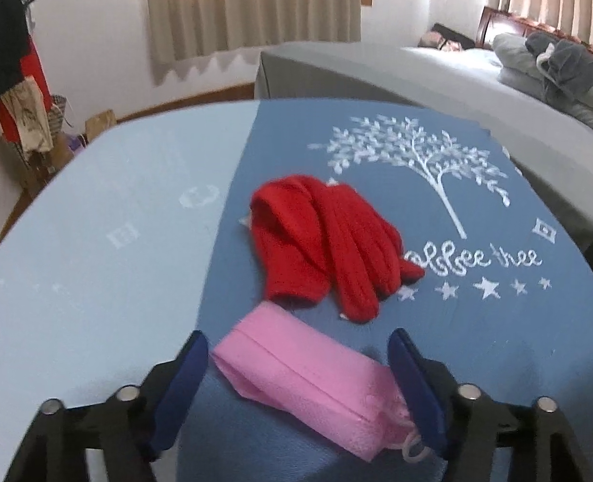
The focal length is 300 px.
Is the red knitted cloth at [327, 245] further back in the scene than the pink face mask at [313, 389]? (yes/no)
Yes.
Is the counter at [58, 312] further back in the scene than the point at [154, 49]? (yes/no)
No.
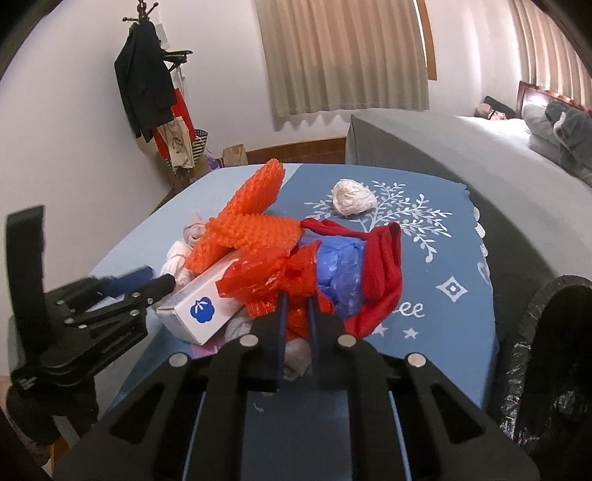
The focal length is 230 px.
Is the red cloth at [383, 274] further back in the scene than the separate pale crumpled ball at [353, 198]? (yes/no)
No.
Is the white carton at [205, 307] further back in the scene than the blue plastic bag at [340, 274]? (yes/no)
No.
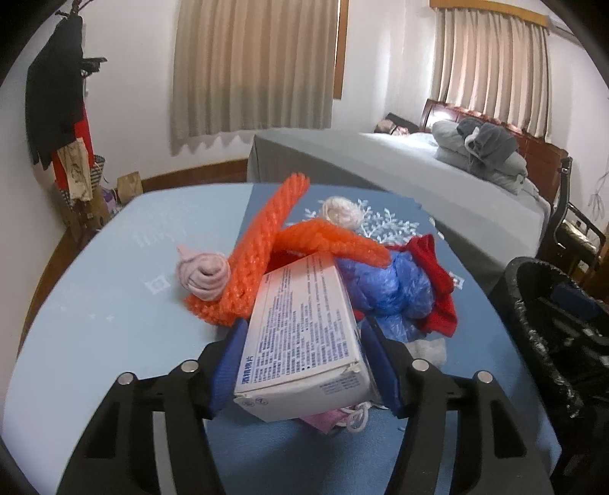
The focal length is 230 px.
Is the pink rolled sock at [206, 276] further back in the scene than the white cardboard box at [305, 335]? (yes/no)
Yes.
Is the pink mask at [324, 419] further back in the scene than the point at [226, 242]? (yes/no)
No.
